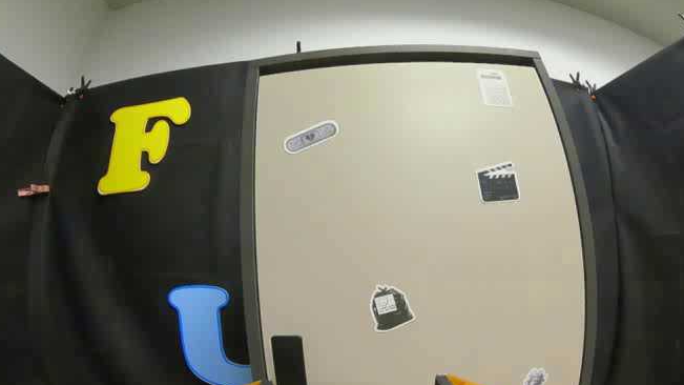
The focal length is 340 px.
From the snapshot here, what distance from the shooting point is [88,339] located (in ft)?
2.07

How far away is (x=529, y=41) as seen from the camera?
42.18 inches

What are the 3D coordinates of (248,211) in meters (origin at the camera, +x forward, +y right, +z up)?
(0.348, -0.097, -0.021)

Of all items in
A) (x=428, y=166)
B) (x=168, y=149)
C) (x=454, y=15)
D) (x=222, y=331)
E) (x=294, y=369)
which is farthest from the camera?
(x=454, y=15)

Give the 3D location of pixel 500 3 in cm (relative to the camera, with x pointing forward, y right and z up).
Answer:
(108.7, 61.8, 90.6)

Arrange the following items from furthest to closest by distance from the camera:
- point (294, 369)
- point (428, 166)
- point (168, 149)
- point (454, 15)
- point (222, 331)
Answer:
1. point (454, 15)
2. point (168, 149)
3. point (222, 331)
4. point (428, 166)
5. point (294, 369)

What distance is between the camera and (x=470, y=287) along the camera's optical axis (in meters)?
0.31

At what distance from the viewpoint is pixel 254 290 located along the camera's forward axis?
0.32 metres

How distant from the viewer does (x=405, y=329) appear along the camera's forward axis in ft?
0.99

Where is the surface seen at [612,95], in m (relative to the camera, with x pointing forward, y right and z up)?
(0.828, 0.865, 0.406)

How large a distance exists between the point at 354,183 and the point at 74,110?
1053 mm

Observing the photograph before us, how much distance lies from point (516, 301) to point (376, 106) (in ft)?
0.92

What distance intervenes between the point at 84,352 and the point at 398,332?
33.54 inches

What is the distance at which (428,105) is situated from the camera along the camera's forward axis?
372 millimetres

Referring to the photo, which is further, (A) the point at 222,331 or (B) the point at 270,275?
(A) the point at 222,331

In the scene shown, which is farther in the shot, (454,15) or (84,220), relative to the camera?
(454,15)

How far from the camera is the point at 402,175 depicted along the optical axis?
0.35 m

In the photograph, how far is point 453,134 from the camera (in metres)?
0.36

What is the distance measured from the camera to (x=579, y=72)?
1.03 meters

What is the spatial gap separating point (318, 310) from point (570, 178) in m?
0.32

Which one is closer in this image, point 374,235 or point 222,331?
point 374,235

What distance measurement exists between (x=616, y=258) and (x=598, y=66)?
91.5 cm

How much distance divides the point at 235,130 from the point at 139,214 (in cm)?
34.6
